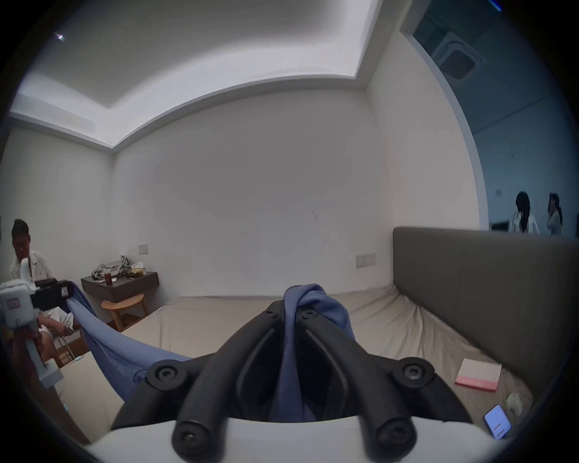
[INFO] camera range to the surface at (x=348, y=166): 1.28 m.
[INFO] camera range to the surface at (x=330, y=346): 0.06 m.
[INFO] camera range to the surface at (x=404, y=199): 1.11 m.
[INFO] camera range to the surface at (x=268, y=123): 1.30 m.
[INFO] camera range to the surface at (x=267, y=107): 1.29 m.
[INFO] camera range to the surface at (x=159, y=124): 1.28 m.
